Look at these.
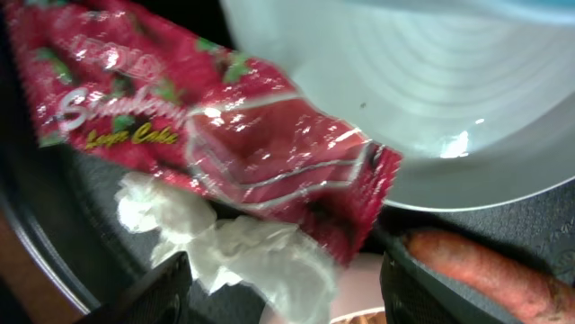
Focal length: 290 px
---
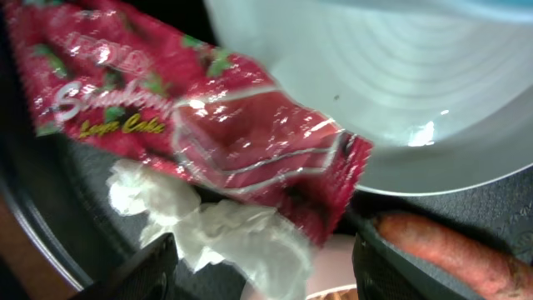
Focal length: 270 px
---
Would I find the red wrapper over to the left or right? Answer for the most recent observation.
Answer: Left
